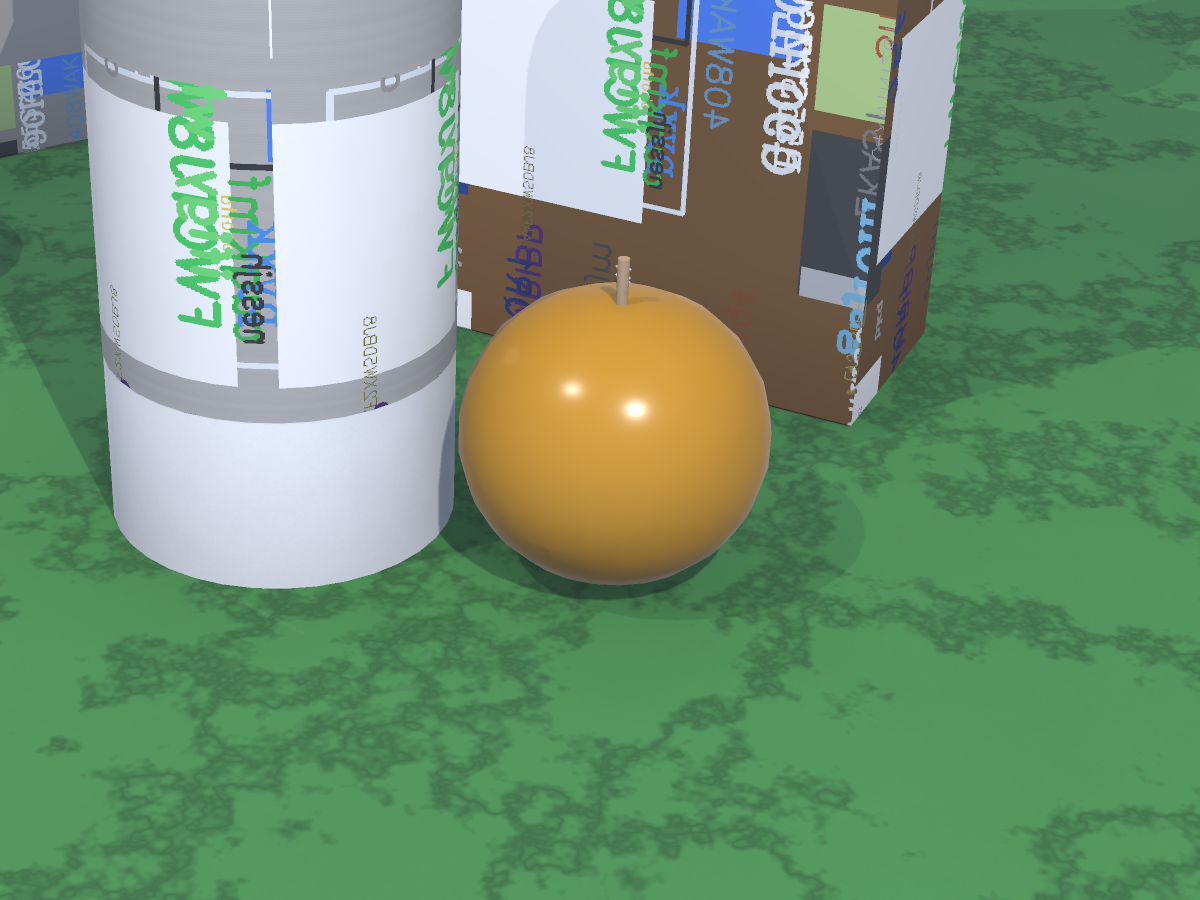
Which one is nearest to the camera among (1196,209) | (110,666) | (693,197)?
(110,666)

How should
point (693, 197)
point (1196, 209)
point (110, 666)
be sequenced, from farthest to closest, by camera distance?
point (1196, 209), point (693, 197), point (110, 666)

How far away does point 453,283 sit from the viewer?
494 mm

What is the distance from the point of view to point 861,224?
54.1cm

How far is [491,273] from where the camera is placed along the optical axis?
1.941 ft

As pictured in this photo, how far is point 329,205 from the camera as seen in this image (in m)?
0.454

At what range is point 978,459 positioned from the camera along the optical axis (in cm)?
55.6

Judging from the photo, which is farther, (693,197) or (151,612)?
(693,197)

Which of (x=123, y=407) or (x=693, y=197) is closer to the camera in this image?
(x=123, y=407)

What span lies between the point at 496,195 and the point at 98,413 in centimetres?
11.1

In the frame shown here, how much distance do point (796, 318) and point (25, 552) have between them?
0.614 ft

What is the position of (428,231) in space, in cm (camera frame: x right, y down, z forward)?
(-3.5, -4.4, 47.4)

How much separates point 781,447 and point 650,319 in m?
0.090

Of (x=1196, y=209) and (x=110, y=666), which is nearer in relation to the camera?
(x=110, y=666)

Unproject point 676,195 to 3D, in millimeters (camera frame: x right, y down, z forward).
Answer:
(18, -61, 559)

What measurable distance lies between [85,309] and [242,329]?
15.3 cm

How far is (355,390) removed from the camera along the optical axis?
47.7 centimetres

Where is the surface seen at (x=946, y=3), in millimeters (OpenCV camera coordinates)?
(82, -105, 551)

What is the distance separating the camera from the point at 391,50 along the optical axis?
0.446 m

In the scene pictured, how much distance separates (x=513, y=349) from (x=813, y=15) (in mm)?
110

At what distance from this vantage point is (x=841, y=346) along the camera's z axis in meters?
0.558

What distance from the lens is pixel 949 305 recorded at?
0.628 m

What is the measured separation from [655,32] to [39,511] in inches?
6.98
